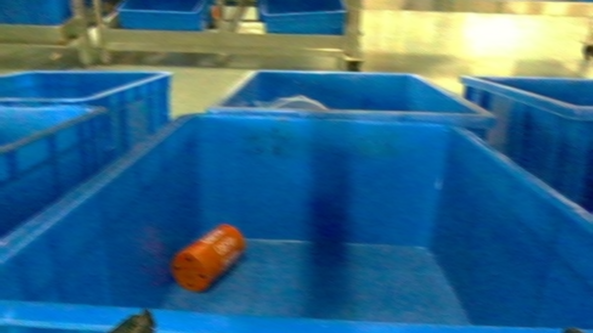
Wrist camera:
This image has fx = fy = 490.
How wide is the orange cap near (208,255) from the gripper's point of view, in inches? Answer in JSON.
{"value_in": 1.8}

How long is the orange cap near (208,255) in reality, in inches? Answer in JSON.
{"value_in": 3.6}

